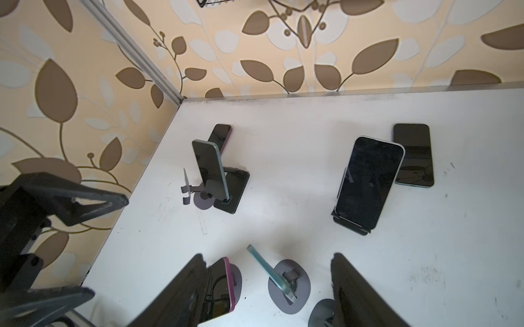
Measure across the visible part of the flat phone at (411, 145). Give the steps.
Physical size: about 14.8 cm
Opposite edges: (410, 123), (415, 186)
Size in pixels = sqrt((415 - 410)^2 + (186 - 123)^2) = 63 px
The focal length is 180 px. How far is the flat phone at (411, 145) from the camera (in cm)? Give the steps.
Distance = focal length * physical size / size in pixels = 180 * 14.8 / 63 = 42.3 cm
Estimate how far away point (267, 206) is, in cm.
46.7
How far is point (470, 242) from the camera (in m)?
0.32
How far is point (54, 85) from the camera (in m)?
0.49
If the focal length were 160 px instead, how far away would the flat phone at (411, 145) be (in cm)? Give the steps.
Distance = focal length * physical size / size in pixels = 160 * 14.8 / 63 = 37.6 cm
